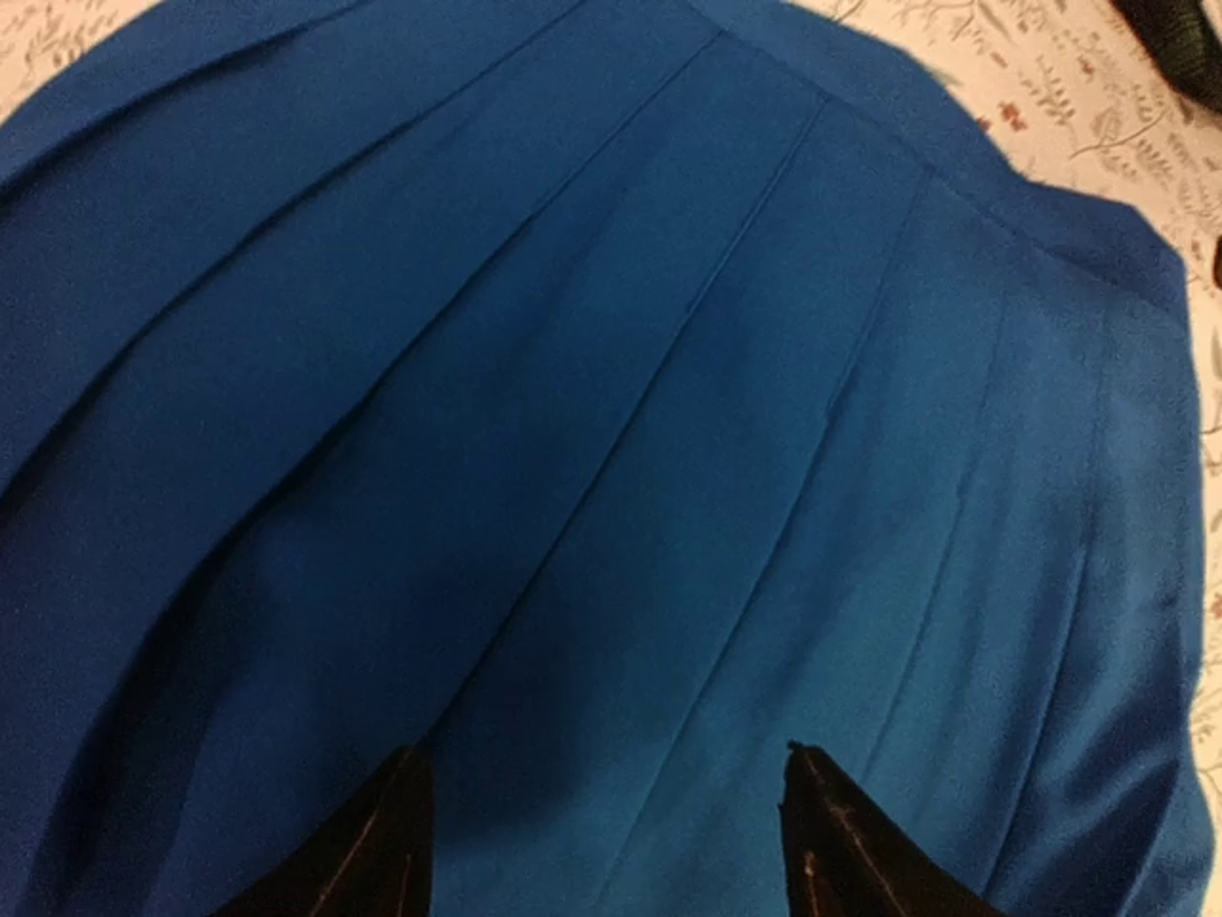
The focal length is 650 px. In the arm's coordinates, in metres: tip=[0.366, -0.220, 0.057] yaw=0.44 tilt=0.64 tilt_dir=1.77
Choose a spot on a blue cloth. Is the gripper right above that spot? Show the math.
Blue cloth: at (592, 400)
Going straight down, the gripper lands at: (574, 719)
Error right in the image ≈ 0.005 m
Error up in the image ≈ 0.073 m
Image right, in the arm's axes = (cos(yaw), sin(yaw)) = (cos(0.44), sin(0.44)) = (0.905, 0.426)
Image up, in the arm's axes = (-sin(yaw), cos(yaw)) = (-0.426, 0.905)
Move = error right × image right + error up × image up = 0.005 × (0.905, 0.426) + 0.073 × (-0.426, 0.905) = (-0.027, 0.068) m
Target = tip + move = (0.366, -0.220) + (-0.027, 0.068) = (0.339, -0.152) m
Distance to move = √((-0.027)² + 0.068²) = 0.073 m
Lined up (within 0.02 m)? 0.073 ≥ 0.02, so no
